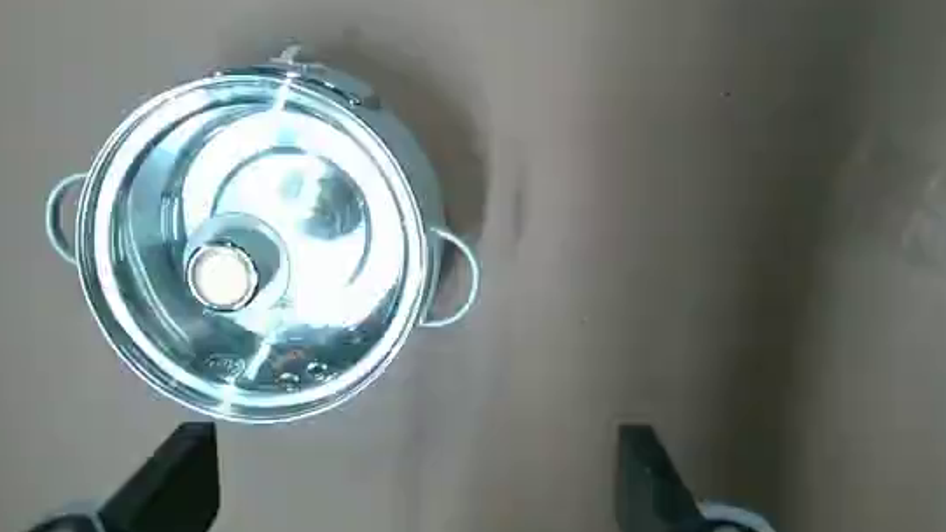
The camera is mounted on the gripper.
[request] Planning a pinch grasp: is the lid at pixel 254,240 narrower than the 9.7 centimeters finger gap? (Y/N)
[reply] N
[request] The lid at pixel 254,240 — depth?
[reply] ~42.9 centimeters
